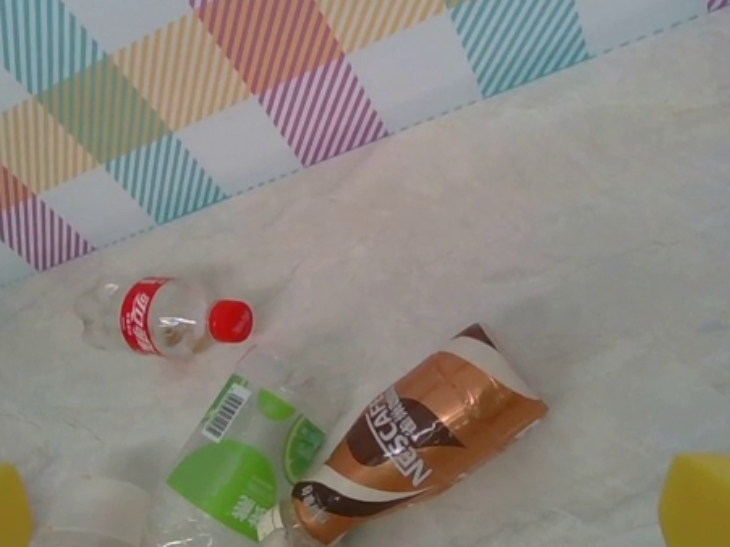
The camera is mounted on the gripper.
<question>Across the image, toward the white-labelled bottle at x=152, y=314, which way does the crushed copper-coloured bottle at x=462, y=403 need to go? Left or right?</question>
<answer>left</answer>
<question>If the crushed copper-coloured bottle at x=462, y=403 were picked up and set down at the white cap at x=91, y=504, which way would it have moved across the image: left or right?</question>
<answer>left</answer>
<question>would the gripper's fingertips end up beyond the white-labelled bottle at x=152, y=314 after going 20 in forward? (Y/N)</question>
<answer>Y</answer>
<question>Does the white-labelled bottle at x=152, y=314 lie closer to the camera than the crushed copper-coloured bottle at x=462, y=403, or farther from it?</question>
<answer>farther</answer>
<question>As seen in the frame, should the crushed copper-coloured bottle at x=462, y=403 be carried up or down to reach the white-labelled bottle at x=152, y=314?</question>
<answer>up</answer>
